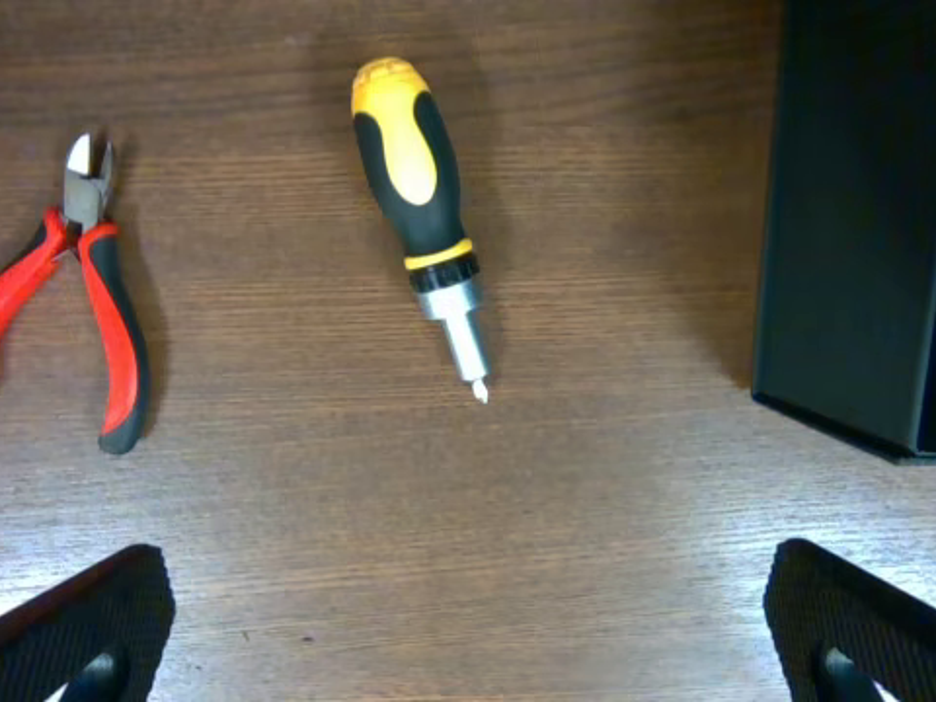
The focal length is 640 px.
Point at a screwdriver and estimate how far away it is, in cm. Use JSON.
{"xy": [400, 129], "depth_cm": 19.7}
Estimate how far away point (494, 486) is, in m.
0.247
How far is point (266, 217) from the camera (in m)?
0.229
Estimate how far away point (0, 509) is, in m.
0.239
